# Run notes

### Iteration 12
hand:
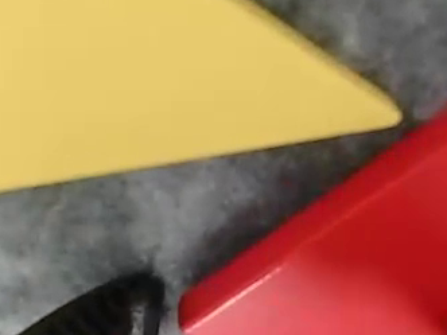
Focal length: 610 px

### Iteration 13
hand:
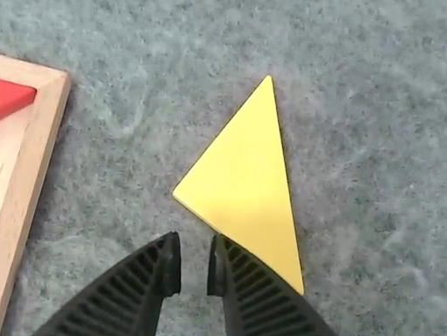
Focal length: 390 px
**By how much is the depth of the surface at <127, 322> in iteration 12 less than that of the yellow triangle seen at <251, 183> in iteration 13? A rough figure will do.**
58 mm

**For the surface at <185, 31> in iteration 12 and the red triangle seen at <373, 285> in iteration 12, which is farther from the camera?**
the red triangle seen at <373, 285> in iteration 12

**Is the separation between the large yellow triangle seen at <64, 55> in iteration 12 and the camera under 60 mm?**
no

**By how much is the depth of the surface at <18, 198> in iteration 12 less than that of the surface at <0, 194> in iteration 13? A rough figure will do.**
41 mm

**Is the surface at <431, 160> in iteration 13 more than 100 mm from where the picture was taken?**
yes

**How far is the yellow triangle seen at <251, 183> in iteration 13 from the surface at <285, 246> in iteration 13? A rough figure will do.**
approximately 30 mm

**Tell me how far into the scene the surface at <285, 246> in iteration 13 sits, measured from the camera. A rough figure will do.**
approximately 166 mm

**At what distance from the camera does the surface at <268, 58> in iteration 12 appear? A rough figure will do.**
approximately 96 mm

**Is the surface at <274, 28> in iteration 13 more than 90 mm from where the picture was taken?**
yes

